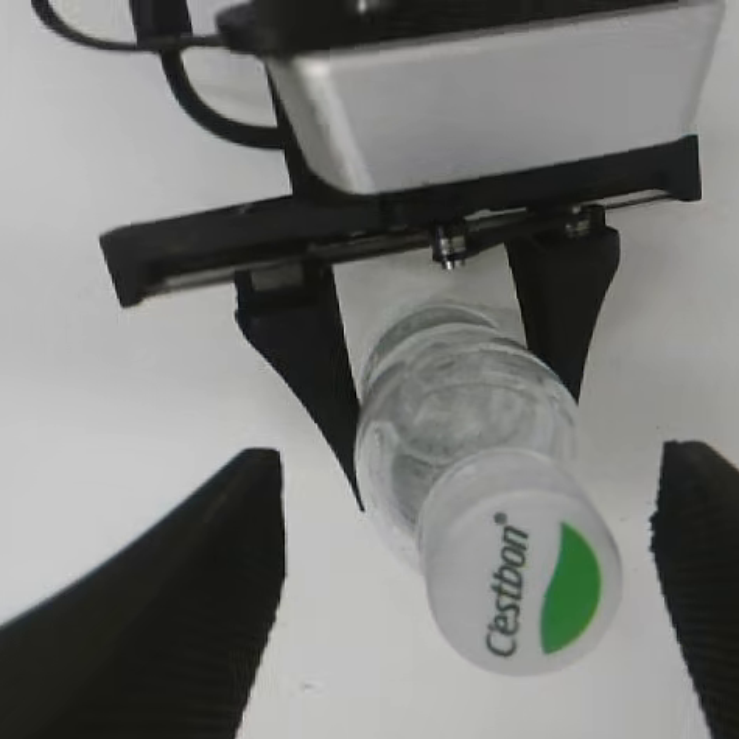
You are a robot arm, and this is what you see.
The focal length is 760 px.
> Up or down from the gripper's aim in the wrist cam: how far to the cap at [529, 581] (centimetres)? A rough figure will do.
Down by 1 centimetre
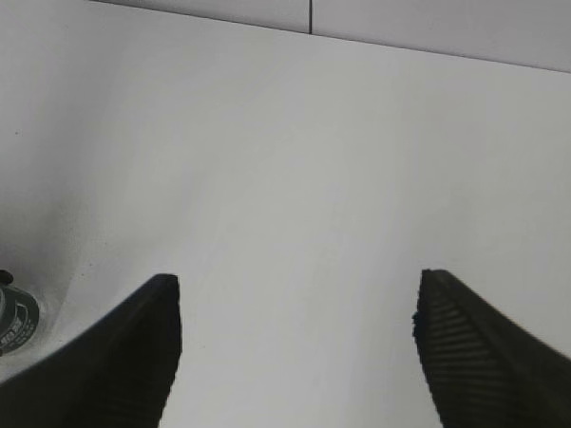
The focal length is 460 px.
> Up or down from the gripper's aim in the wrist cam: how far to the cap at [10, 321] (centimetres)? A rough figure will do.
Down by 16 centimetres
